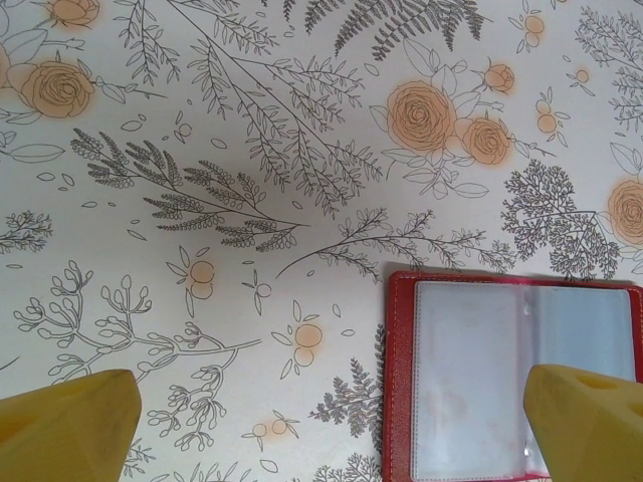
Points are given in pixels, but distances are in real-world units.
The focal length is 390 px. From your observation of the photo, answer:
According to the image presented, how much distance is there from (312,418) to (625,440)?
0.14 meters

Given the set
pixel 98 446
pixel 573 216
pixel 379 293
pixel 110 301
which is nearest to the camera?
pixel 98 446

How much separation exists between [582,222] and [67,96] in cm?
27.7

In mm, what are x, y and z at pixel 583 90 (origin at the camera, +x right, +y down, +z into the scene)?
(157, -92, 236)

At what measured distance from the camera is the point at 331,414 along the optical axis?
18.6 centimetres

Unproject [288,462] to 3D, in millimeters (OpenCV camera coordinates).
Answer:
(-17, 102, 180)

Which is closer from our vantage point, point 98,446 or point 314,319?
point 98,446

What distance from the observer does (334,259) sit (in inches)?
7.62

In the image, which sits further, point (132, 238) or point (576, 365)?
point (576, 365)

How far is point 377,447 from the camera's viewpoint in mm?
189

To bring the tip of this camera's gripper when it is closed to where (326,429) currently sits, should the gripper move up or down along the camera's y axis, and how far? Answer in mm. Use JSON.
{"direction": "down", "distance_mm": 55}

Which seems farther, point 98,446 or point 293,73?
point 293,73

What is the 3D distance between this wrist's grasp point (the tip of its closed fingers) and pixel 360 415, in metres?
0.11

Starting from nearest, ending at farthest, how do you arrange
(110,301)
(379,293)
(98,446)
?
(98,446)
(110,301)
(379,293)

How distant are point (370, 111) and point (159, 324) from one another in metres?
0.15

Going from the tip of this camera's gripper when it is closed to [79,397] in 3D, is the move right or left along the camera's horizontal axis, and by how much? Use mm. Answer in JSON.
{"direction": "left", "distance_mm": 49}

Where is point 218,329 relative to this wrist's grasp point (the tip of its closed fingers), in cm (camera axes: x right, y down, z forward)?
(-5.1, 0.6, 8.6)

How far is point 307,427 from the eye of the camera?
18.3 centimetres

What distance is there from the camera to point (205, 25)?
19.1 centimetres

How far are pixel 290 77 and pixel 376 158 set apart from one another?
0.195ft

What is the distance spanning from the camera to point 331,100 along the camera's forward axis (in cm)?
20.1

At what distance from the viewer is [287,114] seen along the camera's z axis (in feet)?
0.64

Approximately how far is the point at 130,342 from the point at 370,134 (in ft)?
0.50

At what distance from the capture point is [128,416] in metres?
0.09

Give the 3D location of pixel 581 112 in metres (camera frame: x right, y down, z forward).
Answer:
(0.155, -0.078, 0.234)

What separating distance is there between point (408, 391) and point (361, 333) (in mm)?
36

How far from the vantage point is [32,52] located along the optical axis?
17.4 cm
